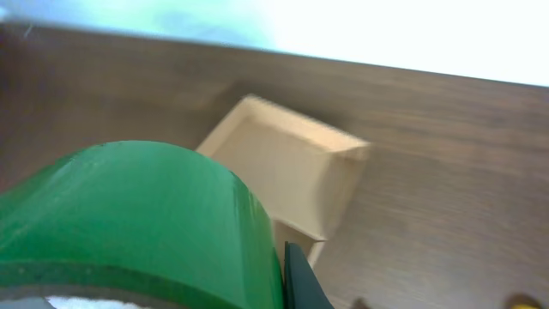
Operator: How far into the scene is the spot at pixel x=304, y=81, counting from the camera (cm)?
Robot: 50.7cm
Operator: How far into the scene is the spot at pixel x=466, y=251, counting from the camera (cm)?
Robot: 38.6cm
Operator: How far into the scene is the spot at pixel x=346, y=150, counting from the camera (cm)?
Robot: 39.8cm
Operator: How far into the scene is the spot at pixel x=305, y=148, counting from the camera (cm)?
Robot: 40.8cm
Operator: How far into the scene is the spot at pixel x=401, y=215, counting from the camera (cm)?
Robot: 41.6cm
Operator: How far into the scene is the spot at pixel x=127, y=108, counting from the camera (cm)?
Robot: 56.6cm
